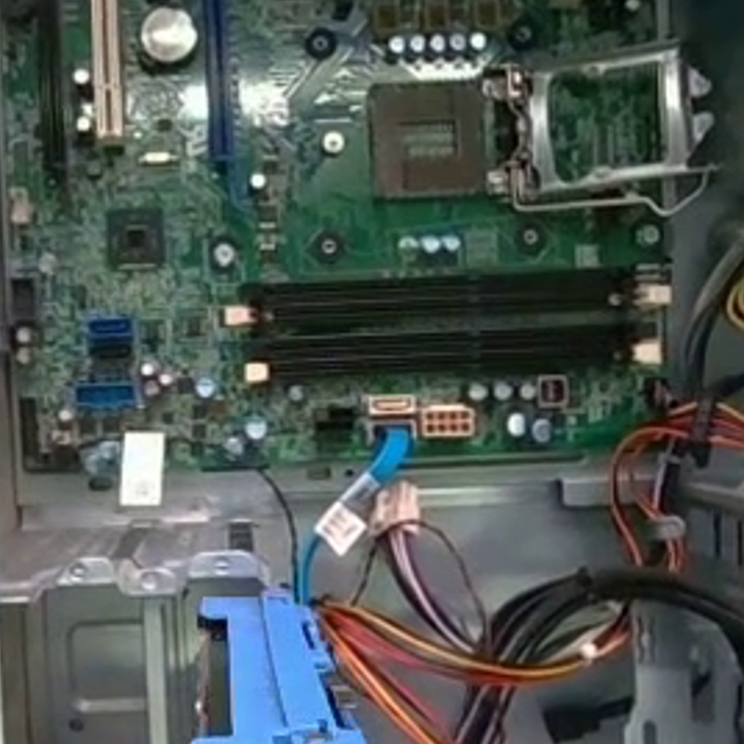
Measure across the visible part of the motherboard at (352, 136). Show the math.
Real span ≈ 24.5 cm
Opposite edges: (3, 146), (675, 128)
Span in the image = sqrt((675 - 3)^2 + (146 - 128)^2) = 672 px
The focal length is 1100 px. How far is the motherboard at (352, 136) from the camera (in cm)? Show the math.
Depth = focal length * real span / span in the image = 1100 * 24.5 / 672 = 40.1 cm
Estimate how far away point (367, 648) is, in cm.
37.5
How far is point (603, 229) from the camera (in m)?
0.41
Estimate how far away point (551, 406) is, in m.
0.40
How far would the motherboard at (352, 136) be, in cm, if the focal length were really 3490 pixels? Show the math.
Depth = focal length * real span / span in the image = 3490 * 24.5 / 672 = 127.2 cm
